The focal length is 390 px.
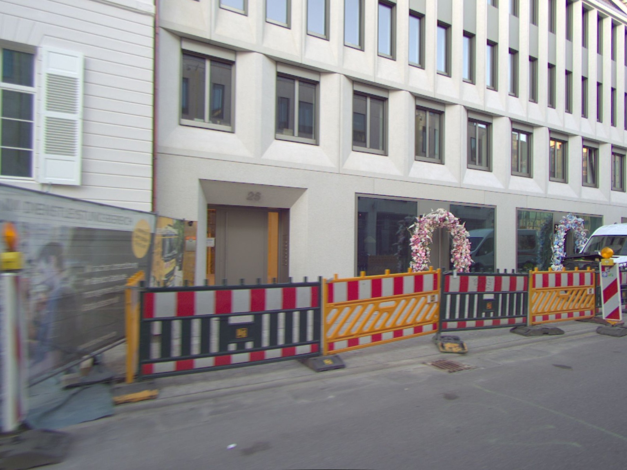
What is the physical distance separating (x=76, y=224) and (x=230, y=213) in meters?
7.35

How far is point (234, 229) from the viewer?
1184 centimetres

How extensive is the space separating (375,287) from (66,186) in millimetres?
7025

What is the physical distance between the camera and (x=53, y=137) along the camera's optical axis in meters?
8.30

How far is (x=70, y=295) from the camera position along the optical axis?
4359 mm

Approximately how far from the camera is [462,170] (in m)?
14.4

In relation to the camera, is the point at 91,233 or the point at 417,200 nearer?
the point at 91,233

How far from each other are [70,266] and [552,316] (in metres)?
7.94

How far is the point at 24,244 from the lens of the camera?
3684 mm

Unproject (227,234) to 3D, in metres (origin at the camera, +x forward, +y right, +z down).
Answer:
(11.74, -2.58, -0.03)

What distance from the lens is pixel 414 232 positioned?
1279 cm

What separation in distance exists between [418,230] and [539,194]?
7405 mm

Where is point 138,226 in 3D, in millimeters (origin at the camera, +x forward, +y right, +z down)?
(5818, -2572, -117)

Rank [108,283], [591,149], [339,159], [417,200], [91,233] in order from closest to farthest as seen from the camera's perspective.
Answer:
[91,233] < [108,283] < [339,159] < [417,200] < [591,149]

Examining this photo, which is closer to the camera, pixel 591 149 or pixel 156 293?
pixel 156 293

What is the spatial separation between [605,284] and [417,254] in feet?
19.7

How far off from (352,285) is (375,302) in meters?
0.50

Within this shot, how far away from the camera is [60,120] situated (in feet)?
27.4

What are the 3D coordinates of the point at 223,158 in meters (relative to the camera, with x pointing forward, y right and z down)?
(10.36, -2.37, -1.94)

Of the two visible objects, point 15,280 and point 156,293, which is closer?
point 15,280

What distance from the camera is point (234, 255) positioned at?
38.8ft

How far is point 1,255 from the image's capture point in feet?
11.3

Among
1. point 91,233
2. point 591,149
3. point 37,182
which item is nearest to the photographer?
point 91,233
